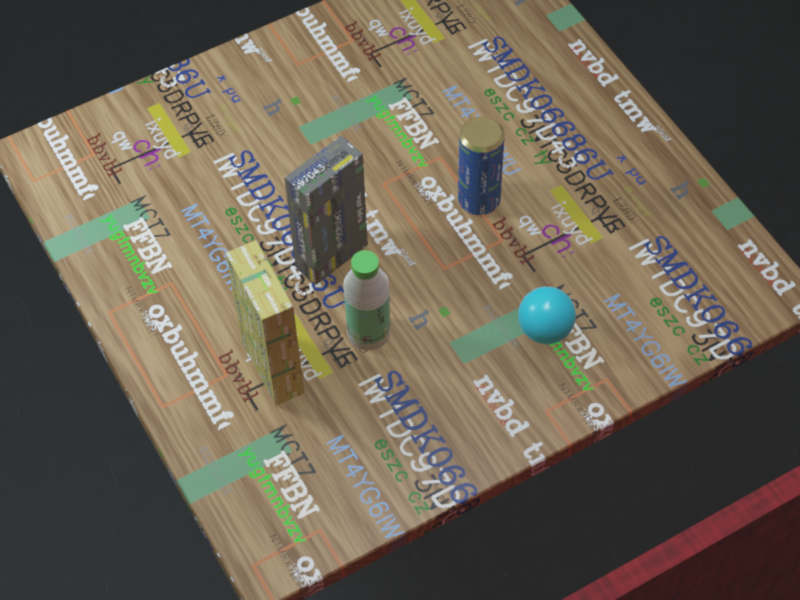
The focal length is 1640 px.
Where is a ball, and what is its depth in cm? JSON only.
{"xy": [547, 315], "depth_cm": 186.6}
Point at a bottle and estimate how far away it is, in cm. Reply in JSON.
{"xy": [367, 303], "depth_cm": 183.0}
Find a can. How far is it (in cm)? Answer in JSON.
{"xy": [480, 165], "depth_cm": 193.0}
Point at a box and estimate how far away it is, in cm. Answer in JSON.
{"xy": [327, 209], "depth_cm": 186.8}
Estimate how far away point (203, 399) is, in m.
1.88
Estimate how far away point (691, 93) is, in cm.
303.5
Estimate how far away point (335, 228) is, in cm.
191.1
